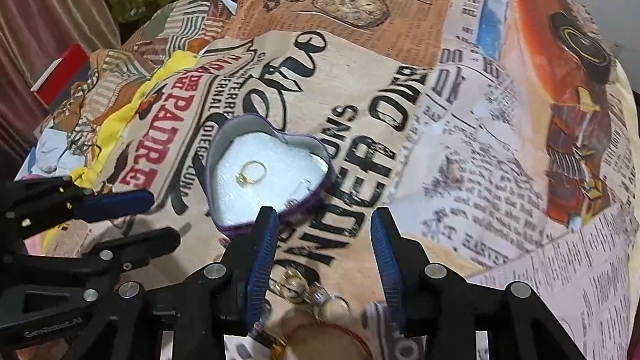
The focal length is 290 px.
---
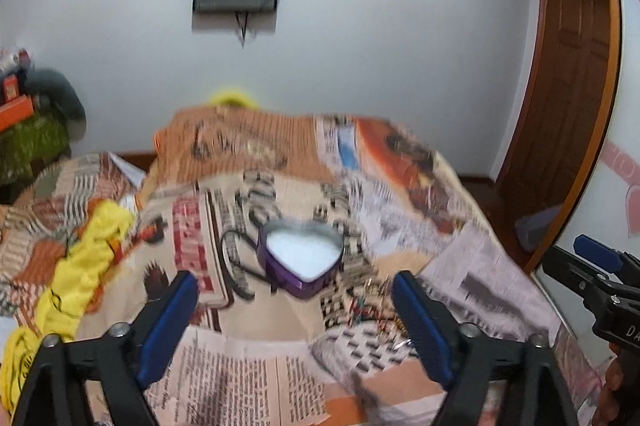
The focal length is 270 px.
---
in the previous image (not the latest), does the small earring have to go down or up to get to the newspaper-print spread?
up

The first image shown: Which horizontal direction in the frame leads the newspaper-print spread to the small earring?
left

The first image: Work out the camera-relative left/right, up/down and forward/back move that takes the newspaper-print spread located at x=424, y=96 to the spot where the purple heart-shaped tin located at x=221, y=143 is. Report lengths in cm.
left: 18.9 cm, down: 4.7 cm, back: 3.8 cm

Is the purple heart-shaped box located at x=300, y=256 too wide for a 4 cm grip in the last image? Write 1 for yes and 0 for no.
1

